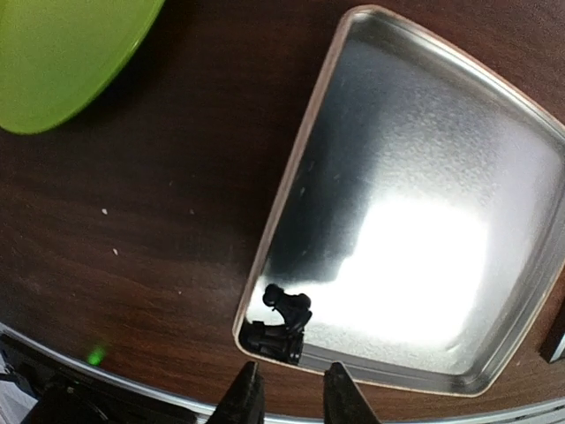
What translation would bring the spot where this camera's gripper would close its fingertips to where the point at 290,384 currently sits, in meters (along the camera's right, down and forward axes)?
(-0.001, 0.047, 0.069)

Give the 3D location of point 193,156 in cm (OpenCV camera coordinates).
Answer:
(-4.3, -2.8, 12.6)

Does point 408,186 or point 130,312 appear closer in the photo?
point 408,186

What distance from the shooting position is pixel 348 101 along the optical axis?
117 mm

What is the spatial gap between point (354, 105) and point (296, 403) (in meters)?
0.17

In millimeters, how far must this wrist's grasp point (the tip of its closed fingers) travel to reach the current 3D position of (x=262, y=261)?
50

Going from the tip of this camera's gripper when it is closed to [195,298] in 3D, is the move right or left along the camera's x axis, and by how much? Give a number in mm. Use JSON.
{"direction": "left", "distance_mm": 50}

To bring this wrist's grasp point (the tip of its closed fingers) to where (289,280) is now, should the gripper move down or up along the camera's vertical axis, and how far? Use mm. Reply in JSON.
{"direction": "up", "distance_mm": 24}

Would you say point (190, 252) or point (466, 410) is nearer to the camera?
point (190, 252)

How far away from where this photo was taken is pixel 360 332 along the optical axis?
14.8 cm

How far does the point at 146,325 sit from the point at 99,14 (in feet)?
0.56

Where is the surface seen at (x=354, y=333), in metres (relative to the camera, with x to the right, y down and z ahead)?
(0.034, 0.060, 0.148)

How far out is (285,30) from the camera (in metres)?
0.11

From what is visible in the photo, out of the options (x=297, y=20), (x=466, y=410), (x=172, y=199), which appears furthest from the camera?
(x=466, y=410)

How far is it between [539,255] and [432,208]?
87 mm

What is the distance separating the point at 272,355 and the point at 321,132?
0.353ft

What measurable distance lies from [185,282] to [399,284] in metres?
0.11

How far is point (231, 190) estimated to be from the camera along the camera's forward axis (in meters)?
0.13

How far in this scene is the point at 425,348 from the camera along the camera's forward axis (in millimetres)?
151

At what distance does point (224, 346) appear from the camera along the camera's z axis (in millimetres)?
155

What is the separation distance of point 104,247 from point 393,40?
6.93 inches

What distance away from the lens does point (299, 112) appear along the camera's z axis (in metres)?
0.12

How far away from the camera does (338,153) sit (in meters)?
0.12

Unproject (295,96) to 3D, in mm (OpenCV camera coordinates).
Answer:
(2, -52, 119)

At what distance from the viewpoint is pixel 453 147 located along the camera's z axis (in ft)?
0.40

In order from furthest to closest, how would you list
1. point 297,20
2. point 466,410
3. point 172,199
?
1. point 466,410
2. point 172,199
3. point 297,20
